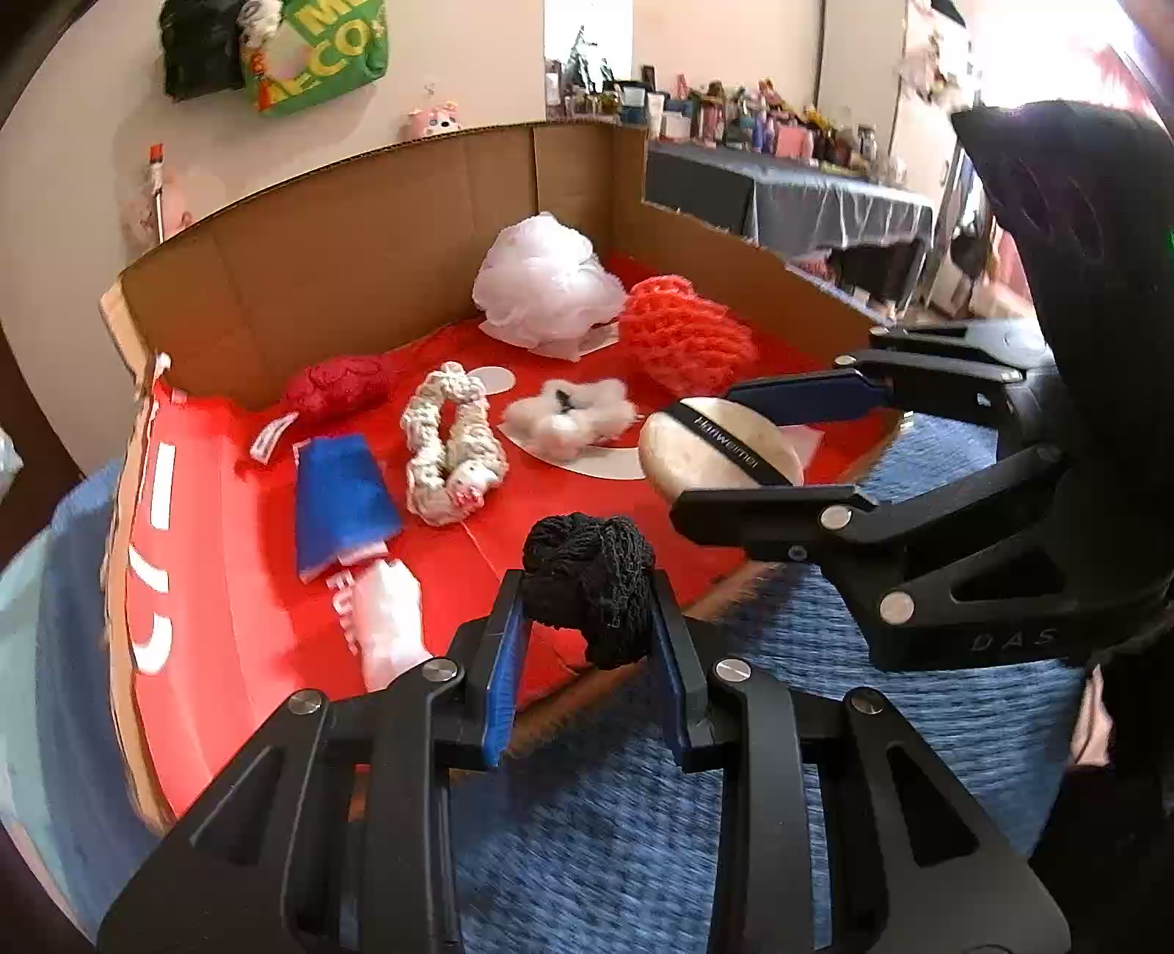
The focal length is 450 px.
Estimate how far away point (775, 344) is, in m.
0.252
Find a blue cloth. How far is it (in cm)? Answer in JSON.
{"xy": [588, 842], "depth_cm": 10.9}
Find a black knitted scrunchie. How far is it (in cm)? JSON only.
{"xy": [588, 568], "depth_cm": 10.3}
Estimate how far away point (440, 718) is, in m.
0.069
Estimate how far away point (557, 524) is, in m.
0.116
